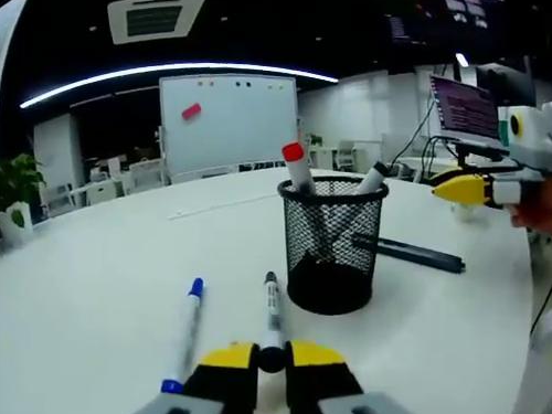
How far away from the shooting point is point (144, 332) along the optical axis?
0.150 m

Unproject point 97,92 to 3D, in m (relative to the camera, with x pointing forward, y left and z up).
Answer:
(3.467, 3.817, 2.631)

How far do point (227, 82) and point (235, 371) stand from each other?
1.467m

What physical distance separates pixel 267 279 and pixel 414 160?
7.124 ft

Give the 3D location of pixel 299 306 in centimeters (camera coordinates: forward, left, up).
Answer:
(18.1, -2.0, -8.3)

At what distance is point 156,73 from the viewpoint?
12.107 ft

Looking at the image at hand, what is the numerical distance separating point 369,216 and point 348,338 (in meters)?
0.088

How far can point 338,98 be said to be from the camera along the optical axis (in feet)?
16.793

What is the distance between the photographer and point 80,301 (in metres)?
0.181

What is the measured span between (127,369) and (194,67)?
15.899 ft

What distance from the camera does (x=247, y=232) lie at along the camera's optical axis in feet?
1.186

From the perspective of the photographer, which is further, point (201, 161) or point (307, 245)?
point (201, 161)

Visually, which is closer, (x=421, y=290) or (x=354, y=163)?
(x=421, y=290)

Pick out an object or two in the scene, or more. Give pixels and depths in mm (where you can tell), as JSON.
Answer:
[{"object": "whiteboard", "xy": [227, 112], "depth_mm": 1290}, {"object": "smooth white table", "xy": [75, 292]}, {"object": "black marker", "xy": [269, 311]}, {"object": "mesh pen holder", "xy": [327, 242]}]

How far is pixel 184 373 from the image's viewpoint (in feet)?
0.359

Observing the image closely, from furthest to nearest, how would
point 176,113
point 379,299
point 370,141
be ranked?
point 370,141 → point 176,113 → point 379,299

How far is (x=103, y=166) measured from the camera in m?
4.398

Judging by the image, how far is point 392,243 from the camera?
25.6 centimetres
